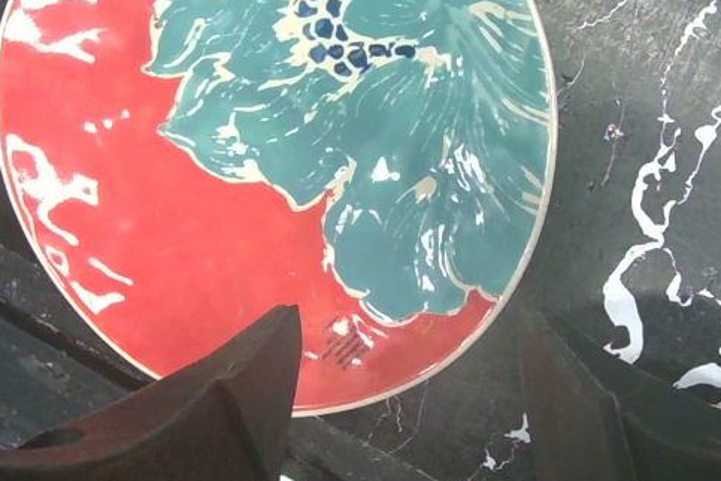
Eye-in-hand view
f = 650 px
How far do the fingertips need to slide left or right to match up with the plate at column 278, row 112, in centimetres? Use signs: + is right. -4.4
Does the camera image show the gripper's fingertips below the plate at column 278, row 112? yes
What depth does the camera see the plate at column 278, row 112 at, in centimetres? 24.7
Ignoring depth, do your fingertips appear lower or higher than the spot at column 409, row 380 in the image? higher
